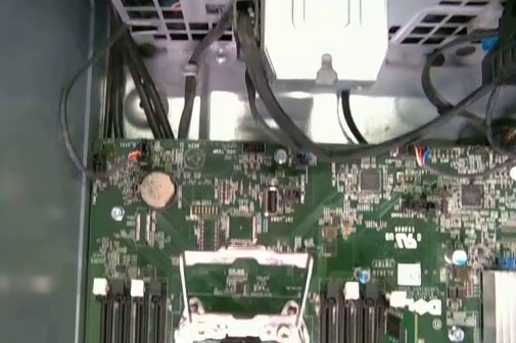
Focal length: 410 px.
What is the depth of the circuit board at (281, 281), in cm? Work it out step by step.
True size ~ 22.8 cm
Edges: (88, 273), (494, 290)
Size in the image = sqrt((494 - 88)**2 + (290 - 273)**2) = 406 px
Distance from the camera = focal length * true size / size in the image = 410 * 22.8 / 406 = 23.0 cm
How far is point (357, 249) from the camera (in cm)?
23.1
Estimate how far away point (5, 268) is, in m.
0.15
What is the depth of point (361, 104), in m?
0.25
